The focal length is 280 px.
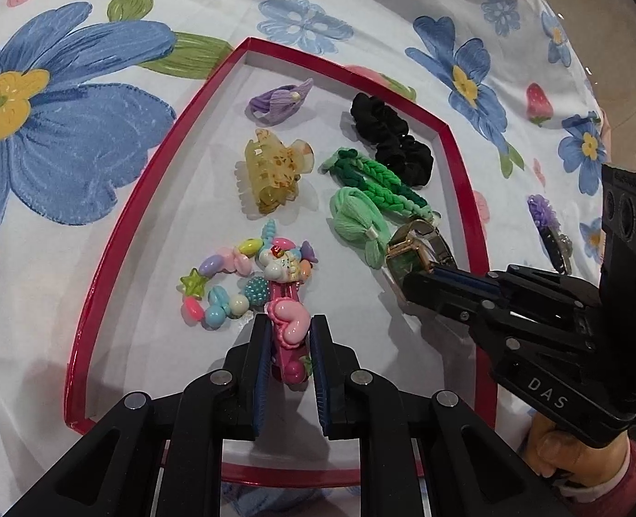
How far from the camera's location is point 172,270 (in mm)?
114

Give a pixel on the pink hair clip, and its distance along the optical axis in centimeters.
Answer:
[287, 324], 11.5 centimeters

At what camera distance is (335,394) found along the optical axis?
0.249 ft

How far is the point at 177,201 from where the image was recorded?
0.415 ft

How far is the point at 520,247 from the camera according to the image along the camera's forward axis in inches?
11.15

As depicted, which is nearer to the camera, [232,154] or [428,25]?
[232,154]

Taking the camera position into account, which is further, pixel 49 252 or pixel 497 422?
pixel 497 422

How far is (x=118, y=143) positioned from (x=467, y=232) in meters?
0.239

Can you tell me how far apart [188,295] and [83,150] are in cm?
9.8

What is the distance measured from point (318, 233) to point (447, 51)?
0.456 meters

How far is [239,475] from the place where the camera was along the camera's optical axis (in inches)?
3.05

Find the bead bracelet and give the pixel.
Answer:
(229, 280)

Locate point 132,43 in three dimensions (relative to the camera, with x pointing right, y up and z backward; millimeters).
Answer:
(-135, 164, -133)

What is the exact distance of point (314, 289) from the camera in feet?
0.476

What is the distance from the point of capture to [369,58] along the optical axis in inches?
10.31

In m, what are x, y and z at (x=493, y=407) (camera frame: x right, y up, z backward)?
(0.108, -0.089, -0.131)

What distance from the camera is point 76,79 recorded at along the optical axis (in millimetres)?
106

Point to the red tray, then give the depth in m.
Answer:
[119,234], 0.091 m

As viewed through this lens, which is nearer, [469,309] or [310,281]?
[469,309]
